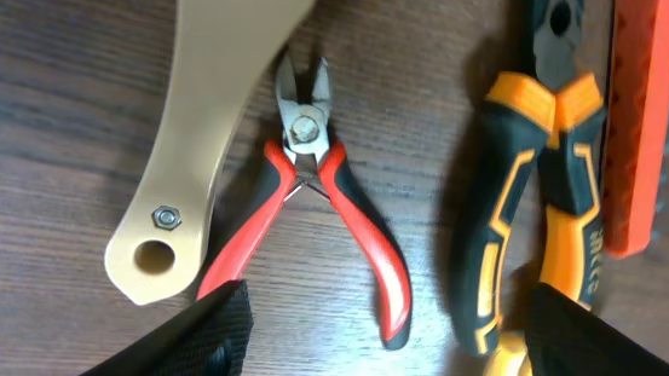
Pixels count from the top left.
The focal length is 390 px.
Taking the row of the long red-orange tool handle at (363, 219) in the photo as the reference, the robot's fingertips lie below it.
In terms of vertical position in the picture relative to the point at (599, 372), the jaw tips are further up.
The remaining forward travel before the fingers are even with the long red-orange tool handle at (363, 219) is 3.6 centimetres.
